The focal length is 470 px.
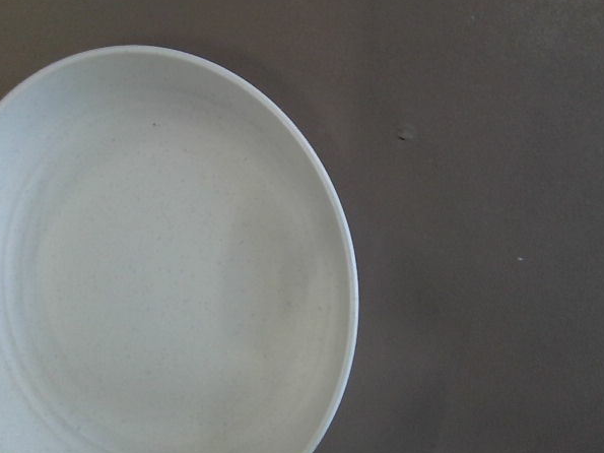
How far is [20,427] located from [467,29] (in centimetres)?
26.5

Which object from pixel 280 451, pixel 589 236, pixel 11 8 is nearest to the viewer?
pixel 589 236

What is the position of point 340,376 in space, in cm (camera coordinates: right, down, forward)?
(1.5, 5.8, 18.2)

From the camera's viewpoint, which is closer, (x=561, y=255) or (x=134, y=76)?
(x=561, y=255)

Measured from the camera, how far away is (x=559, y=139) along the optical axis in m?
0.171

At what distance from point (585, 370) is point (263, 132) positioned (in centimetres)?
15.3

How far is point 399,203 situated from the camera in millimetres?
187

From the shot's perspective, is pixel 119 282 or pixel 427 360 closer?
pixel 427 360

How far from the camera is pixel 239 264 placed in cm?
20.5

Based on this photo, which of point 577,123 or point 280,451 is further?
point 280,451

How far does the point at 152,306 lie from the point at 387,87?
14.2cm

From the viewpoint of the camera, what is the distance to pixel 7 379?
229mm

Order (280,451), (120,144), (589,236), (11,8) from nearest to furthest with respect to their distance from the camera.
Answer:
(589,236) < (280,451) < (120,144) < (11,8)

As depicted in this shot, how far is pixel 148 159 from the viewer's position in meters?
0.216

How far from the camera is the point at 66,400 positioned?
229 mm

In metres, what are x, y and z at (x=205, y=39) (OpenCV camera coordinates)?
(-0.043, -0.083, 0.210)

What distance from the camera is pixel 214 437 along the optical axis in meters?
0.210

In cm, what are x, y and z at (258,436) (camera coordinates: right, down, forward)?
(-1.9, 9.0, 20.0)

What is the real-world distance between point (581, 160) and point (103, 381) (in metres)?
0.229

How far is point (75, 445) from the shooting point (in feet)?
0.732

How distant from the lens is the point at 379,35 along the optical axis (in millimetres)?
188

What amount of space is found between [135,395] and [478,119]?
19.6 cm

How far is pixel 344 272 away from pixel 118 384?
0.127m
